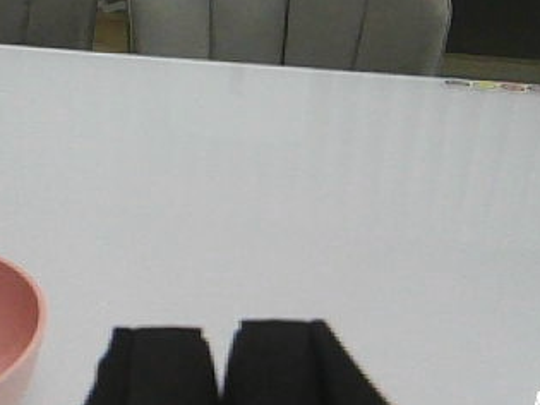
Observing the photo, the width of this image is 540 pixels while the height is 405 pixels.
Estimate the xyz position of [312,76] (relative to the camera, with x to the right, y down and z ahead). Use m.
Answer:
(0.045, -0.132, 0.884)

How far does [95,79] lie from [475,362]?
1.648 ft

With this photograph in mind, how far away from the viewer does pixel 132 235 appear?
0.54m

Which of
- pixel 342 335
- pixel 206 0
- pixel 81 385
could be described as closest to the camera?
pixel 81 385

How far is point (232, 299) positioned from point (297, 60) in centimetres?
88.5

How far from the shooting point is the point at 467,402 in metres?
0.43

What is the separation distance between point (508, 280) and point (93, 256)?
255 millimetres

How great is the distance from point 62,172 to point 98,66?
27.2 cm

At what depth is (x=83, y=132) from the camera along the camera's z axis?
69.0 centimetres

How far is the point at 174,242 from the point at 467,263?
18.7 cm

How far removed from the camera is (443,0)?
3.905ft

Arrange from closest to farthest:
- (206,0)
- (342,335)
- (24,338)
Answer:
(24,338), (342,335), (206,0)

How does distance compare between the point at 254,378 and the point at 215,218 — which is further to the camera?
the point at 215,218

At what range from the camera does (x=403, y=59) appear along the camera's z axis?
122.9 centimetres

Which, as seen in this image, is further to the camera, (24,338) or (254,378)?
(24,338)

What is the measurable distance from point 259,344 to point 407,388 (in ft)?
1.12

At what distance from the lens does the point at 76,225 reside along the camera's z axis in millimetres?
547

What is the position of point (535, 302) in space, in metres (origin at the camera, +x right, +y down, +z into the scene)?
(0.155, 0.058, 0.517)

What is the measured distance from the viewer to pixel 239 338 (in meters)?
0.11

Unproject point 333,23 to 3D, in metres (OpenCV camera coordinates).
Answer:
(0.097, -0.274, 1.290)

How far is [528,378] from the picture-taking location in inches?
17.69

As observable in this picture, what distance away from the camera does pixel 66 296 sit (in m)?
0.47

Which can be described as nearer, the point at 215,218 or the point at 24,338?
the point at 24,338
